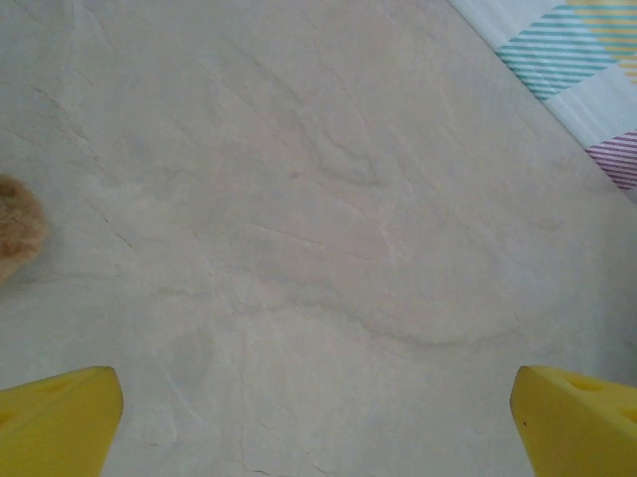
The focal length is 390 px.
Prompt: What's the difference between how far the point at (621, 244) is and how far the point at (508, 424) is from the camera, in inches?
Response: 5.2 in

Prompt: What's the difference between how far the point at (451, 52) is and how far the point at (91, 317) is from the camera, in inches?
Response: 7.1 in

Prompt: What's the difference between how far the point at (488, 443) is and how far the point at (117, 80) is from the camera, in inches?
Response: 3.2 in

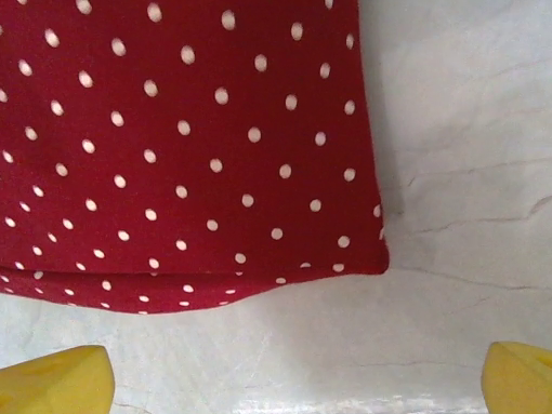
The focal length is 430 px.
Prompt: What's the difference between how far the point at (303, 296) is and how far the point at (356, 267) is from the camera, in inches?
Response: 1.3 in

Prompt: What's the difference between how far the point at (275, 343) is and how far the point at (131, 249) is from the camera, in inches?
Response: 1.2 in

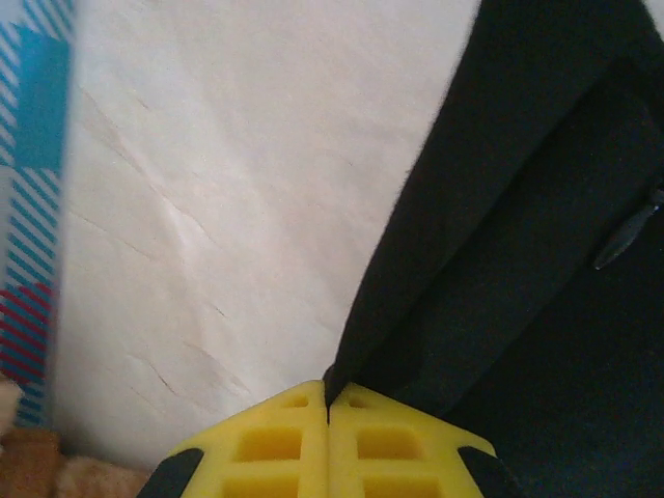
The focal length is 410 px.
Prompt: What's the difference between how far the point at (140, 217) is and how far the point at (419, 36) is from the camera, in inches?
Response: 2.5 in

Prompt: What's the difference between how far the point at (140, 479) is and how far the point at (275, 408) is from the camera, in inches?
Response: 5.6 in

